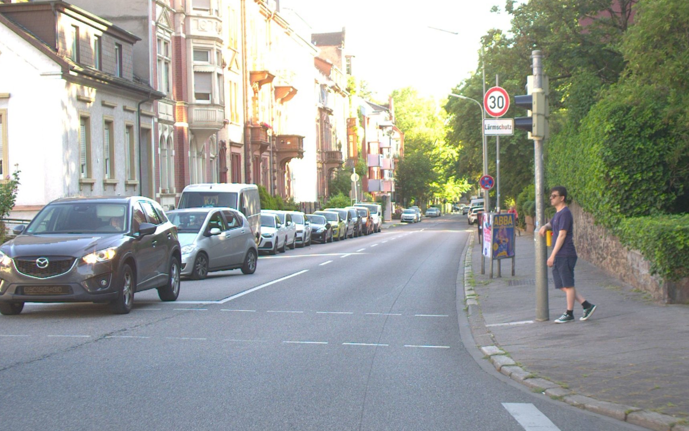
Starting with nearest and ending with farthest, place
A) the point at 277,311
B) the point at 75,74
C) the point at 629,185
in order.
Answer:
1. the point at 277,311
2. the point at 629,185
3. the point at 75,74

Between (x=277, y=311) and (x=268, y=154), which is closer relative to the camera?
(x=277, y=311)

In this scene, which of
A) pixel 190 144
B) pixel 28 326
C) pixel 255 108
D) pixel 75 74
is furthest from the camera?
pixel 255 108

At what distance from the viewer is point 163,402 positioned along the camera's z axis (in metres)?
10.6

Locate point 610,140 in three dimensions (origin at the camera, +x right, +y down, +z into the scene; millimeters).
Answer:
(4478, -1253, 23025)

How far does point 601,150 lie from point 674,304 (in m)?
6.64

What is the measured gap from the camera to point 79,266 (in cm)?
1833

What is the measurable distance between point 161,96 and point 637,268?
30487 millimetres

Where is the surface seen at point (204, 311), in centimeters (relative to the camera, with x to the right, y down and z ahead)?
(-197, 134, 1924)

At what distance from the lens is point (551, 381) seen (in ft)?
39.1

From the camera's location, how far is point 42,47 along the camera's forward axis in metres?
41.4

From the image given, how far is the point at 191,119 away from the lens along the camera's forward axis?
5748cm

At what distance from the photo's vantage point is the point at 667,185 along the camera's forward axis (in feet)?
73.5

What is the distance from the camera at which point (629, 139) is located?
878 inches

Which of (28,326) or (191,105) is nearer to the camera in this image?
(28,326)

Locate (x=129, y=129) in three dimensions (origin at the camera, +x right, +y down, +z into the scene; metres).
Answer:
(-7.50, -2.97, 47.68)

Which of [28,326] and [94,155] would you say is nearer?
[28,326]

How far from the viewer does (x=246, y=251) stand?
30.6 metres

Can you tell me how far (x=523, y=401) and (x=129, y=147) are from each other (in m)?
38.0

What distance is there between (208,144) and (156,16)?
8.42 m

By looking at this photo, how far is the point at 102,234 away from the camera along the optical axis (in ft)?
62.8

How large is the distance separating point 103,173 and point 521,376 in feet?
110

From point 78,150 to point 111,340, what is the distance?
27.2m
